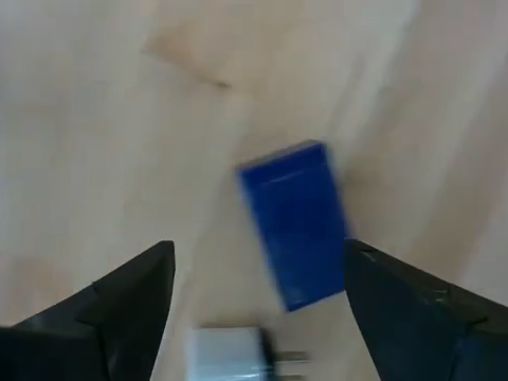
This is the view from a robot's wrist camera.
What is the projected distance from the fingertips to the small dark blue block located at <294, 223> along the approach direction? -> 0.9 inches
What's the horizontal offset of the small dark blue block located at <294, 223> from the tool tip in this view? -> right 0.6 inches
